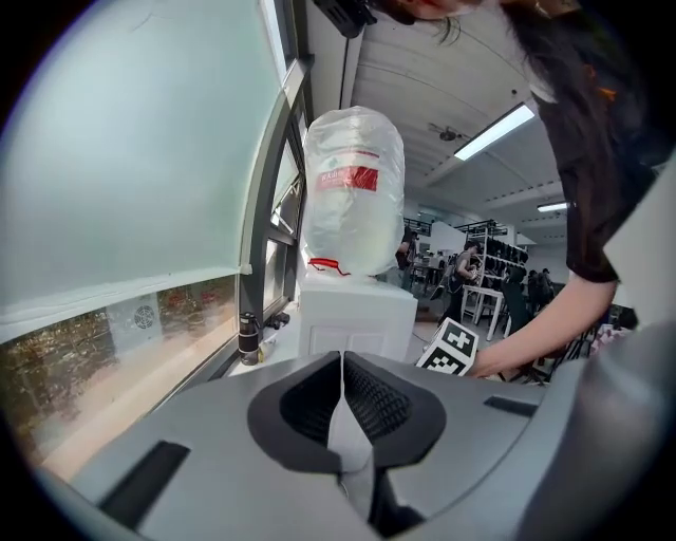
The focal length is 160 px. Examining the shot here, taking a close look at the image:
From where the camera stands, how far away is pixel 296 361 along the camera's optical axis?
0.089 m

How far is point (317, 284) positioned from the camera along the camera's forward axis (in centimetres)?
35.2

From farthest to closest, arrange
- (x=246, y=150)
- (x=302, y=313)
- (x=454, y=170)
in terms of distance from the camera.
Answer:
(x=454, y=170), (x=246, y=150), (x=302, y=313)

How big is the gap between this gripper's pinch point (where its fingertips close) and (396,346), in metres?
0.309

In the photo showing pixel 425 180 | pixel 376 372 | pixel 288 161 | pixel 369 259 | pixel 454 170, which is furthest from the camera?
pixel 425 180

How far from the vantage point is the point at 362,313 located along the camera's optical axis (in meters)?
0.335

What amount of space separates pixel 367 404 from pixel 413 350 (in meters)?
2.130

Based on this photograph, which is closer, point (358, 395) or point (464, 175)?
point (358, 395)

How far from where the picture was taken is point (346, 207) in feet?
1.127

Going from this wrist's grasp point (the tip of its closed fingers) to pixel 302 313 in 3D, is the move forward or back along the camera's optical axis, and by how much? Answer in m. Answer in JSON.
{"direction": "forward", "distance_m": 0.206}

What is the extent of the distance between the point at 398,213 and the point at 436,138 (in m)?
2.472

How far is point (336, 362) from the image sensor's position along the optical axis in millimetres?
97

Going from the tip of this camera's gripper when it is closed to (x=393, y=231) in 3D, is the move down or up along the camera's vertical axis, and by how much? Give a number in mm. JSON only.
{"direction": "up", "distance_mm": 156}

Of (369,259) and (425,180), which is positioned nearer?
(369,259)

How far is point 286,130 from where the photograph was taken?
735mm

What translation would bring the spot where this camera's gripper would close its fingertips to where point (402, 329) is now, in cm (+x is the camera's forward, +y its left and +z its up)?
(24.6, -14.3, -8.1)

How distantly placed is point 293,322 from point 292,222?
3.356ft

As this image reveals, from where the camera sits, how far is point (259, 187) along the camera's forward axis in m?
0.728

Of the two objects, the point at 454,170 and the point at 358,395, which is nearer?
the point at 358,395

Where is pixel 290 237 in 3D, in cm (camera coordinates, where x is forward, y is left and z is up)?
(149.3, 47.2, 34.8)

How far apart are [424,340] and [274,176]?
252.1cm

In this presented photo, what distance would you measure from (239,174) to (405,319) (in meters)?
0.892

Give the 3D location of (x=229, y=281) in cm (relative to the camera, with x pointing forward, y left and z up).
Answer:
(75.6, 58.8, -4.7)

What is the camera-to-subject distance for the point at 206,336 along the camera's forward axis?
0.581 metres

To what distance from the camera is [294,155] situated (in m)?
1.221

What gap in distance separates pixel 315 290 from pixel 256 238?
2.018ft

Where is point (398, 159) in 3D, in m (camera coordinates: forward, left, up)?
(0.358, -0.157, 0.304)
